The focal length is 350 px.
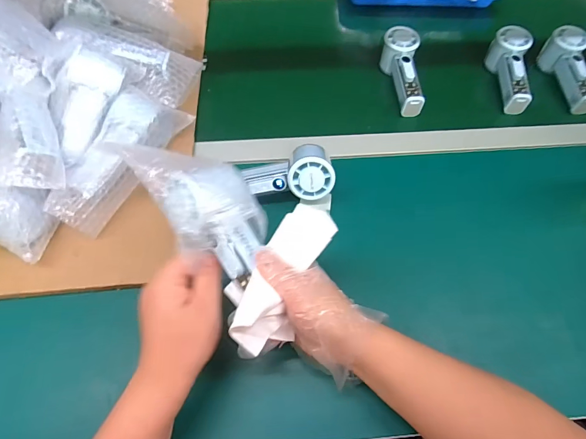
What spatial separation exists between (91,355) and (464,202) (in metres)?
1.01

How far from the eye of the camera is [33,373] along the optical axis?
2.063ft

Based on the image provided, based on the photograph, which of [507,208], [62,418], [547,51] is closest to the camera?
[547,51]

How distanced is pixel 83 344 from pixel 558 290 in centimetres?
101.8

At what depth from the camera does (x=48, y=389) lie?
0.64 metres

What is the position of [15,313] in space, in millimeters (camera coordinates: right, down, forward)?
(-453, 156, 616)

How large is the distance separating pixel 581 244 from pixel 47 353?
103.8 centimetres

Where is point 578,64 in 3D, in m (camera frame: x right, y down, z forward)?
(0.461, -0.250, 0.532)

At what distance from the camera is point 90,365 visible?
0.69 meters

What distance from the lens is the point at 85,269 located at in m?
0.71

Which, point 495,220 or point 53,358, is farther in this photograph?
point 495,220

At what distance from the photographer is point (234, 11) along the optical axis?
2.651 feet

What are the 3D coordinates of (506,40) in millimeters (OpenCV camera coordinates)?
(359, -300, 560)

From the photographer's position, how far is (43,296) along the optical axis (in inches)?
25.20

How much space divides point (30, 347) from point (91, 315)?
100 mm

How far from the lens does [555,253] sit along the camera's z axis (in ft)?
2.52

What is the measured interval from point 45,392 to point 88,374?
65mm

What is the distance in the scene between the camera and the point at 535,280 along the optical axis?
839mm

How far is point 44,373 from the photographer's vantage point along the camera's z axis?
2.098 feet

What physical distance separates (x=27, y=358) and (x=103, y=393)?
0.14m

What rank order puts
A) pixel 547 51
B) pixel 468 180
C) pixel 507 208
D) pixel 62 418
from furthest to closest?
1. pixel 468 180
2. pixel 507 208
3. pixel 62 418
4. pixel 547 51

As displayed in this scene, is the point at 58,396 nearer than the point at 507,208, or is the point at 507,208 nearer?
the point at 58,396

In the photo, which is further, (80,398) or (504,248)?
(504,248)
